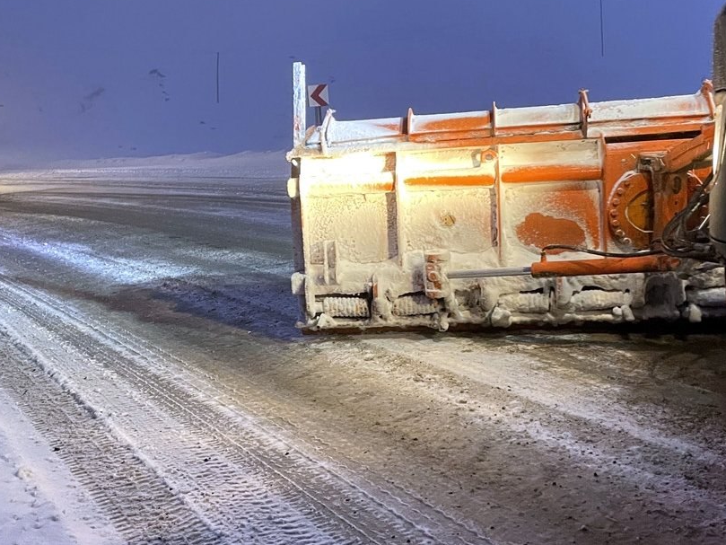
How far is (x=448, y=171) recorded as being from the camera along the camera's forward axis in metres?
6.02

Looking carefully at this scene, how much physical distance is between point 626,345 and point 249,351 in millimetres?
2372

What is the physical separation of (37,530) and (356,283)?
115 inches

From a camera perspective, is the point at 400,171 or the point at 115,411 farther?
the point at 400,171

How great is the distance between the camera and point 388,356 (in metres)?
5.87

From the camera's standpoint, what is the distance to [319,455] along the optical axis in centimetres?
438

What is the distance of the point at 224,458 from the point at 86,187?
56.9ft

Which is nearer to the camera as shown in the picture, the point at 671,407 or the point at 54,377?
the point at 671,407

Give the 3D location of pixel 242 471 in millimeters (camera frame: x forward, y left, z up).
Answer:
(4213, 539, -893)

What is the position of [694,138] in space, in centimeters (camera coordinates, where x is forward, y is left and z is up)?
(573, -195, 79)

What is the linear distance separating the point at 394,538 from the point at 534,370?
211 cm

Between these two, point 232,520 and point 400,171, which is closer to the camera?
point 232,520

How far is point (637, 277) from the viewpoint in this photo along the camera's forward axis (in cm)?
575

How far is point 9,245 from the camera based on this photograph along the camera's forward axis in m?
11.6

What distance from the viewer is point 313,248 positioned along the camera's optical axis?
20.1ft

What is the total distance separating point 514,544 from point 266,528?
3.11 feet

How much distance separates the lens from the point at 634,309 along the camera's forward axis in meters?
5.84

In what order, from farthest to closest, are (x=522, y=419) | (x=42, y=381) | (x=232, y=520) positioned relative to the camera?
(x=42, y=381) → (x=522, y=419) → (x=232, y=520)

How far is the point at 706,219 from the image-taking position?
17.1 feet

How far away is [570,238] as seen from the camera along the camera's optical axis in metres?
5.99

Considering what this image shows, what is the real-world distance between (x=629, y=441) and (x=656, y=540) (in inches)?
36.9

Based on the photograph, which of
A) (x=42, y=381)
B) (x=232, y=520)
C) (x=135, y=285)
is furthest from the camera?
(x=135, y=285)

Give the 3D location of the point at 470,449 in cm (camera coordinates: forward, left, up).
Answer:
(436, -49, -81)
